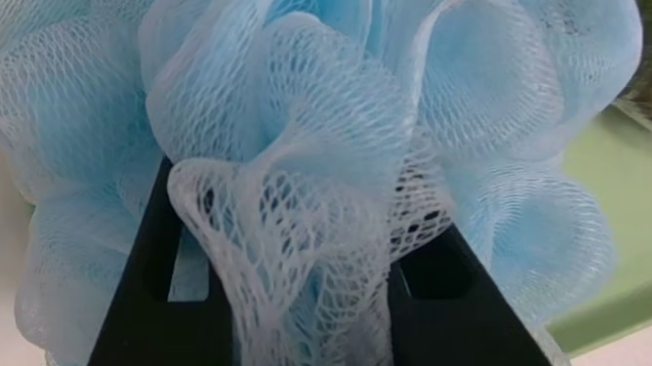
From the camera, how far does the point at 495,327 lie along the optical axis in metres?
0.106

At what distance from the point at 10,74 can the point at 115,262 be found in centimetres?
5.2

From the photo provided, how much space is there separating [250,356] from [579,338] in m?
0.183

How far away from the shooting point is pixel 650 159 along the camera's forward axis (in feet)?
0.861

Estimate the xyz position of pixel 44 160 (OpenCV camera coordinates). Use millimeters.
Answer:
(-69, -5, 146)

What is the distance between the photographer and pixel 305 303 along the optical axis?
10.7 centimetres

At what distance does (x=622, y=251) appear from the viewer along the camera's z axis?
262 mm

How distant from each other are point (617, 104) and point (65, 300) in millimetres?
192

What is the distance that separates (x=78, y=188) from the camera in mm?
151

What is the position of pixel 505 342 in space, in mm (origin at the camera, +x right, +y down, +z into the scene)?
(27, 24, 104)

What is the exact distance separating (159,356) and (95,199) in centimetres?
7.0

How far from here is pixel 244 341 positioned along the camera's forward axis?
10.5 centimetres

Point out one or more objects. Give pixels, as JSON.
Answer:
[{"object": "blue bath pouf", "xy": [305, 0]}]

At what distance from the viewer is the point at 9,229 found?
186mm

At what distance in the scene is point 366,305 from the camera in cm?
10.8
